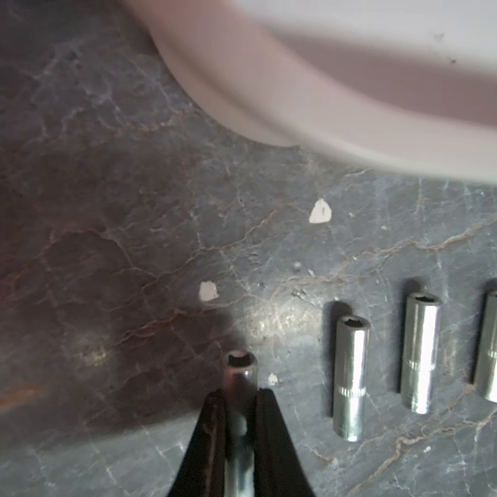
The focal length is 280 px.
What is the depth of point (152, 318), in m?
0.096
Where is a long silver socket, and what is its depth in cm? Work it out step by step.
Pixel: (351, 325)
Endpoints: (346, 439), (353, 315)
Span in pixels = √((353 - 346)² + (439 - 315)²) = 124 px
Physical span ≈ 4.7 cm
Depth = focal length · physical span / span in pixels = 280 · 4.7 / 124 = 10.6 cm
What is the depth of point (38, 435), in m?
0.096
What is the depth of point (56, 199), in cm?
8.3
